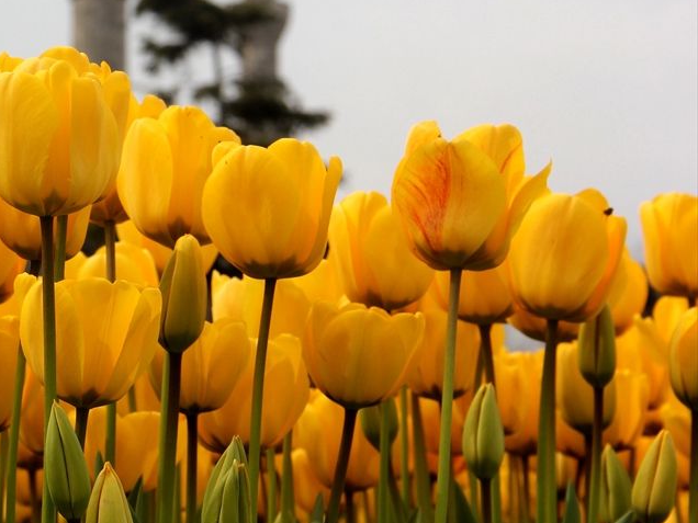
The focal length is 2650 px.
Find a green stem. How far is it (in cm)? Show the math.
Position in the image: (259, 388)
Edges: (255, 507), (268, 277)
Apparent size = sqrt((268 - 255)^2 + (507 - 277)^2) = 230 px
True size: about 10.5 cm
Depth = focal length * true size / apparent size = 2650 * 10.5 / 230 = 121.0 cm
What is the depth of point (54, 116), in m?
1.20
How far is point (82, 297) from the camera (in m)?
1.20
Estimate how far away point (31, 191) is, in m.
1.20
